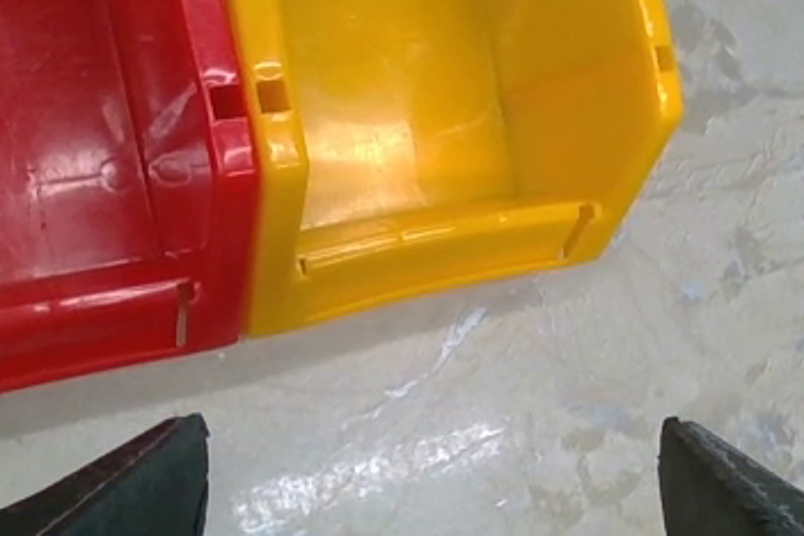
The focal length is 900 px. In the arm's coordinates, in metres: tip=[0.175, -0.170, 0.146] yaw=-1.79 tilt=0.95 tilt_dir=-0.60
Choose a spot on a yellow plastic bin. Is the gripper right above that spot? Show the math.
Yellow plastic bin: at (468, 113)
Where the gripper would land: (237, 375)
Error right in the image ~ 0.076 m
Error up in the image ~ 0.087 m
Image right, in the arm's axes = (cos(yaw), sin(yaw)) = (cos(-1.79), sin(-1.79)) = (-0.217, -0.976)
Image up, in the arm's axes = (-sin(yaw), cos(yaw)) = (0.976, -0.217)
Move = error right * image right + error up * image up = 0.076 * (-0.217, -0.976) + 0.087 * (0.976, -0.217) = (0.068, -0.093) m
New position = tip + move = (0.175, -0.170) + (0.068, -0.093) = (0.243, -0.263) m
Distance to move = sqrt(0.068**2 + (-0.093)**2) = 0.115 m
Lined up (within 0.02 m)? 0.115 >= 0.02, so no
